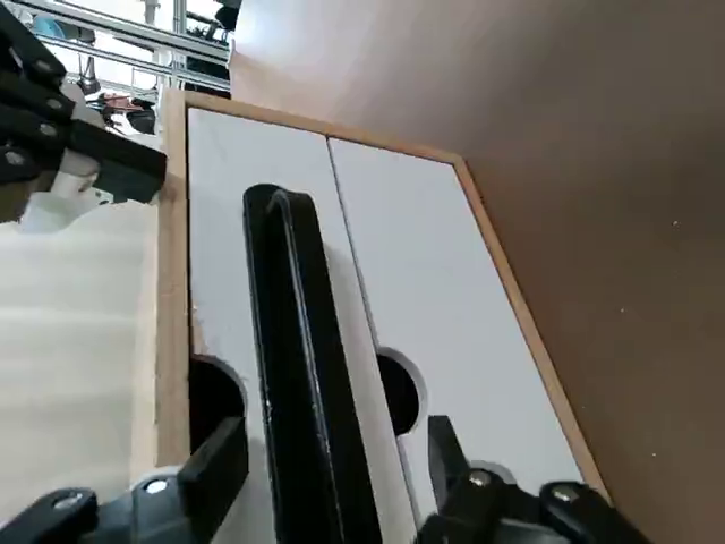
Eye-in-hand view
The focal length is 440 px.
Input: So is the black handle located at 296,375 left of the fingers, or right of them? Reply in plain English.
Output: Measured against the claw, the black handle located at 296,375 lies left.
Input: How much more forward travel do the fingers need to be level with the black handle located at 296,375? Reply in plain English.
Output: Only counting the approach direction, the black handle located at 296,375 is forward of the fingertip plane by 1.4 cm.
